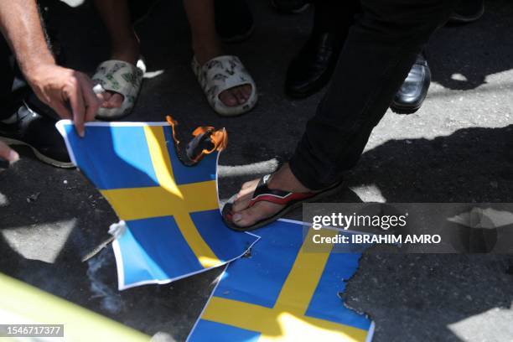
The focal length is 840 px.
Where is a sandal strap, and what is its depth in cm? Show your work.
Position in the image: (275, 194)
Opposite edges: (253, 192), (313, 195)
Apparent span = √((313 - 253)² + (195 - 192)²) = 60 px
Physical span ≈ 12.6 cm
Depth = focal length · physical span / apparent span = 840 · 12.6 / 60 = 176.4 cm
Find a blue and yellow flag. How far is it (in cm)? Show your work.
Position in the image: (155, 201)
Opposite edges: (68, 121), (209, 266)
Apparent span = √((209 - 68)² + (266 - 121)²) = 202 px
Physical span ≈ 39.2 cm
Depth = focal length · physical span / apparent span = 840 · 39.2 / 202 = 163.0 cm
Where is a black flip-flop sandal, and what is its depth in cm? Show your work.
Position in the image: (276, 199)
Opposite edges: (223, 216), (341, 183)
Apparent span = √((341 - 223)² + (216 - 183)²) = 123 px
Physical span ≈ 25.6 cm
Depth = focal length · physical span / apparent span = 840 · 25.6 / 123 = 174.8 cm
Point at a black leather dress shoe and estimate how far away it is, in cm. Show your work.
Position in the image: (313, 65)
Opposite edges: (291, 96), (334, 35)
Apparent span = √((334 - 291)² + (96 - 35)²) = 75 px
Physical span ≈ 18.8 cm
Depth = focal length · physical span / apparent span = 840 · 18.8 / 75 = 210.6 cm
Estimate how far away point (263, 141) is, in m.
1.990
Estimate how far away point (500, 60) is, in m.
2.209
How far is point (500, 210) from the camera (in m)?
1.763
